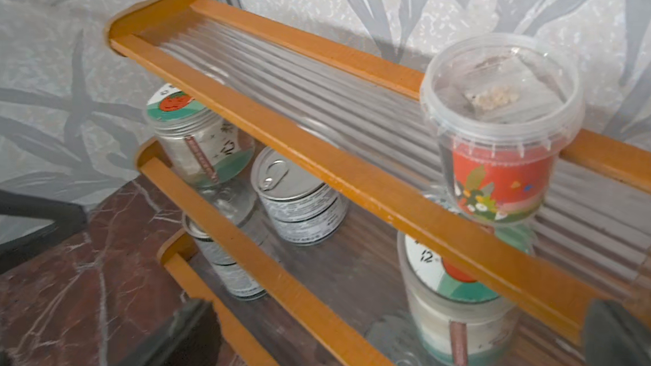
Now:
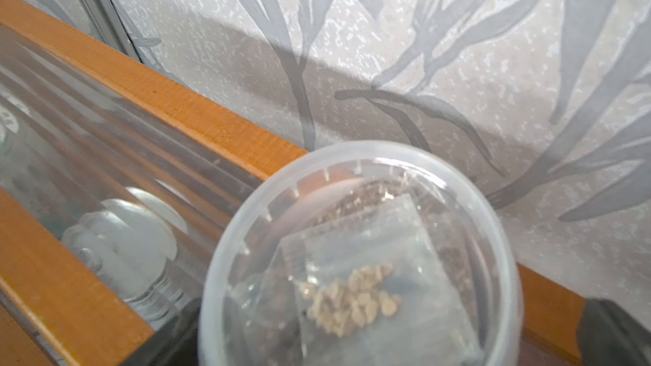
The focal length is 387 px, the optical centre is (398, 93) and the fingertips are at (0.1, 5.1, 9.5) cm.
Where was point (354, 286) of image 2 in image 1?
[494, 92]
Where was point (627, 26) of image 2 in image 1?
out of view
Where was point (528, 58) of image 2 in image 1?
[597, 29]
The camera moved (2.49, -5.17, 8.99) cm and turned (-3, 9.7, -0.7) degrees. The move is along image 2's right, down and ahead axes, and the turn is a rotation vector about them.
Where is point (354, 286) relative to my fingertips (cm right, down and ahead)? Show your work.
Same point in image 1: (494, 92)
Lens distortion: small
Without the rotation = (494, 92) rotated by (3, -9.7, 0.7) degrees = (427, 73)
Parallax in y = 73 − 286 = -213 px
Pixels from centre = 73 − 93 = -20 px
Depth = (focal length × move down − pixels from centre × move ahead) ÷ parallax = (387 × (-5.17) − (-20) × 8.99) ÷ (-213) = (-2000.79 − (-179.8)) ÷ (-213) = -1820.99 ÷ (-213) = 8.5 cm
Right of the camera ≈ -1.0 cm
Down from the camera ≈ 4.0 cm
From the fingertips = (right, down, depth) − fingertips = (-1.0, 4.0, 8.5) − (0.1, 5.1, 9.5) = (-1.1, -1.1, -1.0) cm
Between the fingers? maybe
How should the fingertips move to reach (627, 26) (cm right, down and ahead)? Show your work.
Same point in image 1: out of view, so can't triangulate
Estimated depth ≈ 26.7 cm
Right of the camera ≈ 15.8 cm
Down from the camera ≈ -4.4 cm
From the fingertips = (right, down, depth) − fingertips = (15.8, -4.4, 26.7) − (0.1, 5.1, 9.5) = (15.7, -9.5, 17.2) cm
Between the fingers? no
